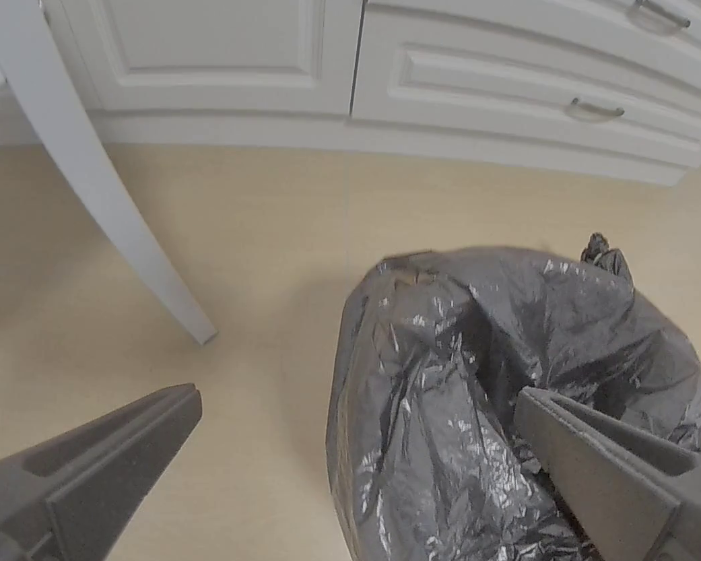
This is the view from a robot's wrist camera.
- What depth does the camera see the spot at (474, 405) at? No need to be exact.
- ~18 cm.
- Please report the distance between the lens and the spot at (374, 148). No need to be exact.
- ~56 cm.
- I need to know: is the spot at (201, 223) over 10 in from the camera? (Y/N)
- Y.
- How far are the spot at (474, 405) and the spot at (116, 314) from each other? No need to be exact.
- ~43 cm.
